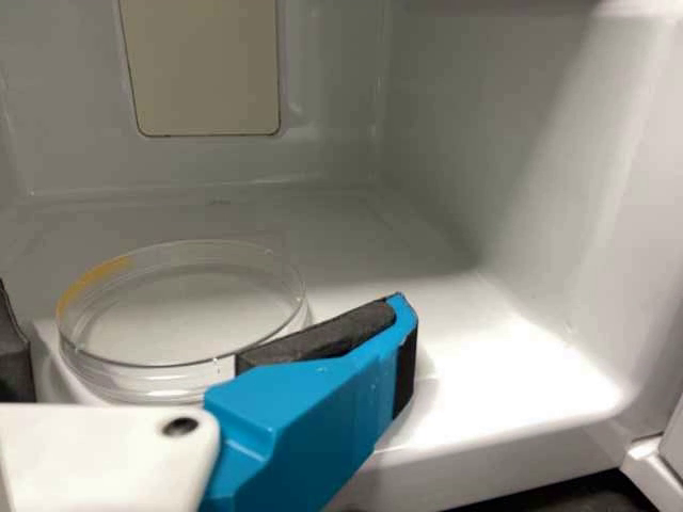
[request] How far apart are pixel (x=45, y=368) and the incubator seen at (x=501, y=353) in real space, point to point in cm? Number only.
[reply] 18.7
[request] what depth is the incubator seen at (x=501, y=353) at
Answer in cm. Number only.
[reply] 20.6
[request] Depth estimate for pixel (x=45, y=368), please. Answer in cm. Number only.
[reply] 19.3
